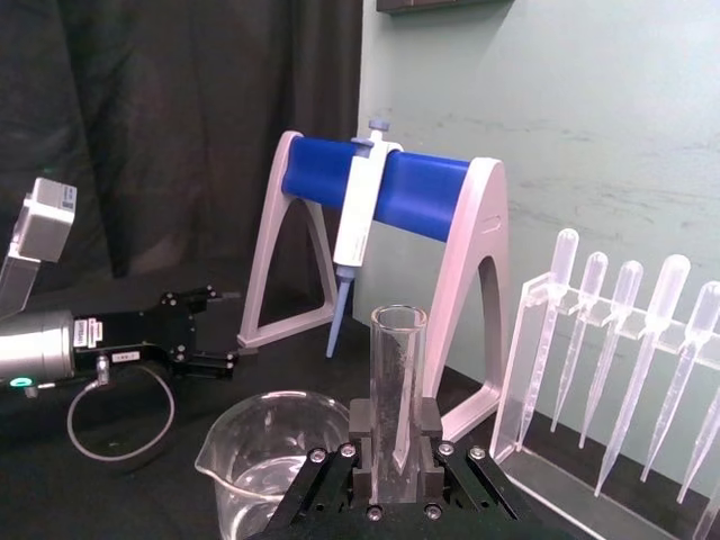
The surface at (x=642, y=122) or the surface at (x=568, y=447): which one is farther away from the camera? the surface at (x=642, y=122)
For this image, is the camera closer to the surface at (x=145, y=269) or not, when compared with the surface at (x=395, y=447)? no
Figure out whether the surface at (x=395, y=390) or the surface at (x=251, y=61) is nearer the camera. the surface at (x=395, y=390)
